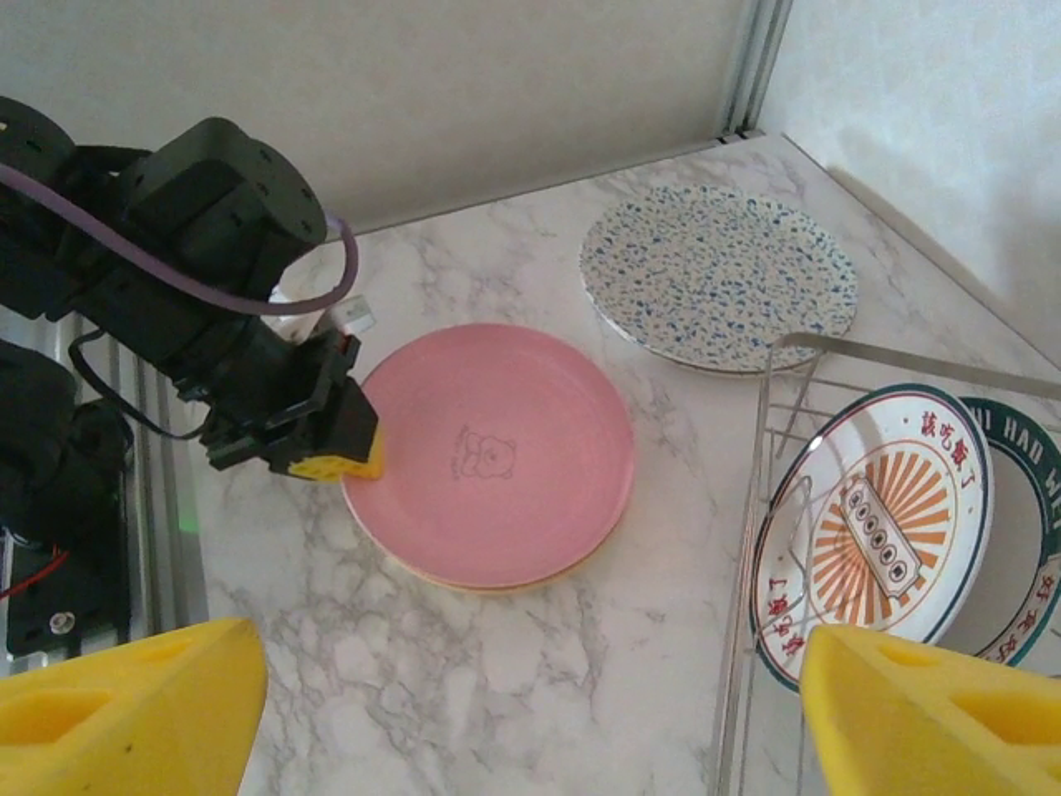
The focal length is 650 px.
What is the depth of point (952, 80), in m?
0.57
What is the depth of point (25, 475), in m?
0.38
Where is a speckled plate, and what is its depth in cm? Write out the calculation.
Position in the image: (702, 272)
Endpoints: (584, 246), (855, 313)
Size in the image = sqrt((855 - 584)^2 + (313 - 246)^2) = 279 px
True size ≈ 25.0 cm
Distance from the camera = focal length * true size / size in the image = 650 * 25.0 / 279 = 58.2 cm
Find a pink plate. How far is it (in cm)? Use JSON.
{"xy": [506, 480], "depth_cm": 45.1}
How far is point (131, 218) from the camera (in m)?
0.28
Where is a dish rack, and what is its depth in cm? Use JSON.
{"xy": [765, 747], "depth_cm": 38.0}
